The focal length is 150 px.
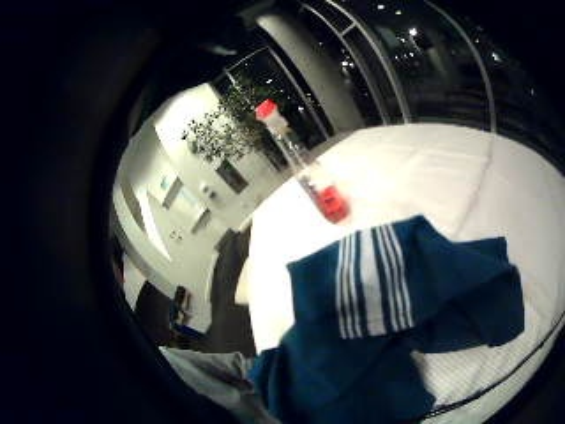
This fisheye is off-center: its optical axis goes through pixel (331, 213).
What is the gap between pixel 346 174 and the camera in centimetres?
47.9

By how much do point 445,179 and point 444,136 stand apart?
0.25 meters

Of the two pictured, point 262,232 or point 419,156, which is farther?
point 262,232

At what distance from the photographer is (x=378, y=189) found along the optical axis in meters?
0.33

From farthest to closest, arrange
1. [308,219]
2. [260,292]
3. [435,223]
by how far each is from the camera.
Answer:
[308,219], [260,292], [435,223]

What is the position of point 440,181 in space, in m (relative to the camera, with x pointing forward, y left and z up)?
(0.240, -0.228, 0.068)

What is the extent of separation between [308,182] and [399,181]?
8.34 inches

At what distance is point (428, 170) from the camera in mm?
280

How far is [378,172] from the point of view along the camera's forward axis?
383 millimetres

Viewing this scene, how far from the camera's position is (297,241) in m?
0.35

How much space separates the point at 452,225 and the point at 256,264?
18.40 inches

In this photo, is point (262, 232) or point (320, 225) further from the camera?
point (262, 232)

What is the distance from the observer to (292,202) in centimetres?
55.7

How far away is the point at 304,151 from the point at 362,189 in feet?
0.61

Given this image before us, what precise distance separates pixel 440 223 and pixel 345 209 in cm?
19.3

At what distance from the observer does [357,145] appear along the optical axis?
65.8 centimetres

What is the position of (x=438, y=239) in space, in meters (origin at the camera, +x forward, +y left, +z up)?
(0.149, -0.137, -0.033)

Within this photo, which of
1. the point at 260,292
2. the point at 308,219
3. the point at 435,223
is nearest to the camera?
the point at 435,223

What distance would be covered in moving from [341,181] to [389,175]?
16.5 cm

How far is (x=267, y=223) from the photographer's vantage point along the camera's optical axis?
1.768ft

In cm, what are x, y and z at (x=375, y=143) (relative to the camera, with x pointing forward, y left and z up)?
(55.8, -18.8, 30.0)

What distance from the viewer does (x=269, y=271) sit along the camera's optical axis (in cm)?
31.8
